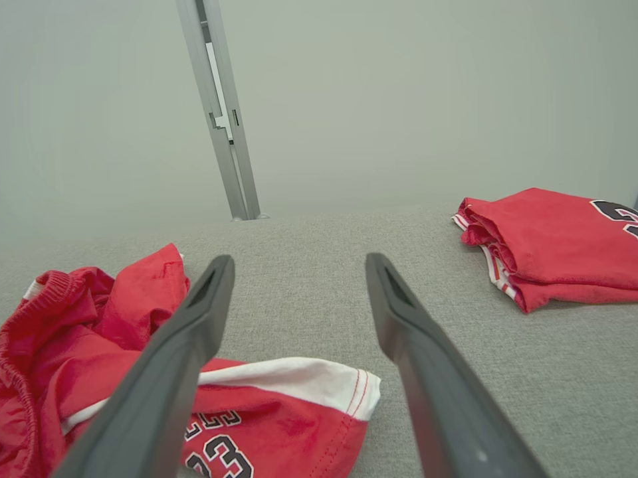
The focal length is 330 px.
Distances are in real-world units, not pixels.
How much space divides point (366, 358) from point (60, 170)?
36.28 inches

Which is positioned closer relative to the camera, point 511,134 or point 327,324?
point 327,324

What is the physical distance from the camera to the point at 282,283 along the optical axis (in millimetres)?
340

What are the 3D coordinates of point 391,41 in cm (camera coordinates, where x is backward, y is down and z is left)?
(-66.3, -39.4, -14.3)

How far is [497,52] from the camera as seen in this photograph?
676mm

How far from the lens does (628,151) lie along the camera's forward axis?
0.772 m

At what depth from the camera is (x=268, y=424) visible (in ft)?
0.641

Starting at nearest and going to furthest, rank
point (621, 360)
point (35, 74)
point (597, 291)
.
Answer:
point (621, 360)
point (597, 291)
point (35, 74)

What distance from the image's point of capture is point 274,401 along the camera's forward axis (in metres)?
0.197

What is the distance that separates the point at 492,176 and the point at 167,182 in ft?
2.576

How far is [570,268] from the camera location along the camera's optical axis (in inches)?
11.61

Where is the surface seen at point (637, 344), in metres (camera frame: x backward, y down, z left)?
(-0.249, 0.076, -0.230)

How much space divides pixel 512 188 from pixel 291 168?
1.705 ft

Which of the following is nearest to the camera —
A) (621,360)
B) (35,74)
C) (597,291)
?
(621,360)

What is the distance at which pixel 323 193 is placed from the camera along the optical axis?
0.819 metres

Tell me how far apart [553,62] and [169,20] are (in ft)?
2.571

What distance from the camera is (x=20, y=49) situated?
649mm

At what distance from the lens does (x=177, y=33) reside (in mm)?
649

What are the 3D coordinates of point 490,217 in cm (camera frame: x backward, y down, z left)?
(-34.1, -2.1, -16.8)

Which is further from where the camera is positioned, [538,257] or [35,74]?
[35,74]

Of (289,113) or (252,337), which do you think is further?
(289,113)

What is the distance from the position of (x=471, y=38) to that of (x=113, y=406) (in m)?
0.814

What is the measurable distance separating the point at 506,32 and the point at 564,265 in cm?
58.0
